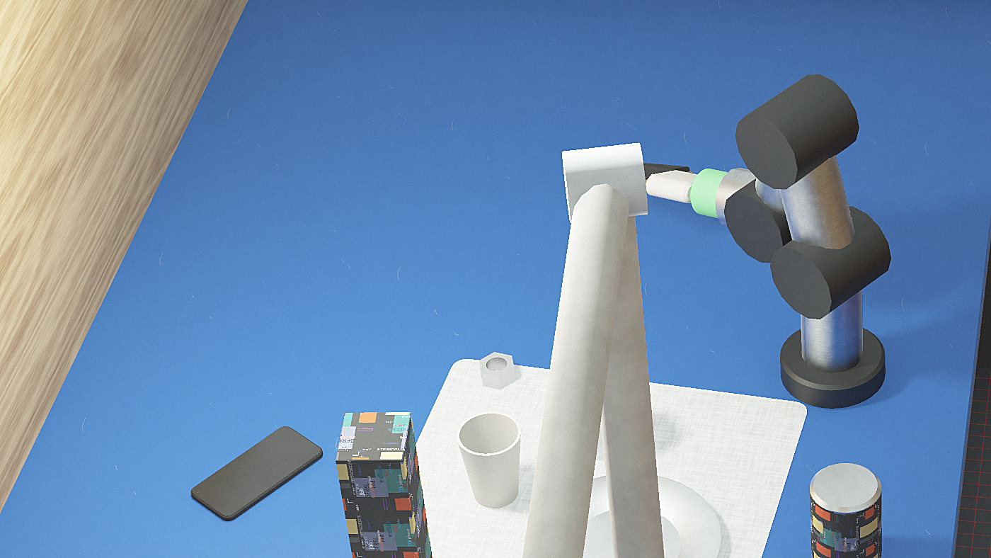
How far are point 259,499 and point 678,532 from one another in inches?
18.59

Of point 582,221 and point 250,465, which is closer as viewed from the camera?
point 582,221

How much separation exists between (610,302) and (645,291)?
1065 mm

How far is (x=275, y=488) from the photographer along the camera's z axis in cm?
312.1

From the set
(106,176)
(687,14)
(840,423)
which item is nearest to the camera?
(840,423)

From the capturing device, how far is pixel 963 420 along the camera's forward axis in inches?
122.43

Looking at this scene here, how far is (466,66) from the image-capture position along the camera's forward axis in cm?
373.2

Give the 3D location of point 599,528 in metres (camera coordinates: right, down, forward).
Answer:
(0.112, 0.270, 3.023)

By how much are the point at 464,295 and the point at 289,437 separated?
313 millimetres

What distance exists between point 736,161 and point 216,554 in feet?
2.906

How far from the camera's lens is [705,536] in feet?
9.801

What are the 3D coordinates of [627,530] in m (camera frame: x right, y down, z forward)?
(0.119, 0.227, 2.517)

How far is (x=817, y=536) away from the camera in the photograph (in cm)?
291.1

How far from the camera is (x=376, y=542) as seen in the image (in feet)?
9.473

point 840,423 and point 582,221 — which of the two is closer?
point 582,221

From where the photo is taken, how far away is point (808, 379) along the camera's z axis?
3.133 metres

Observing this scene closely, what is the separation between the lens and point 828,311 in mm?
3044
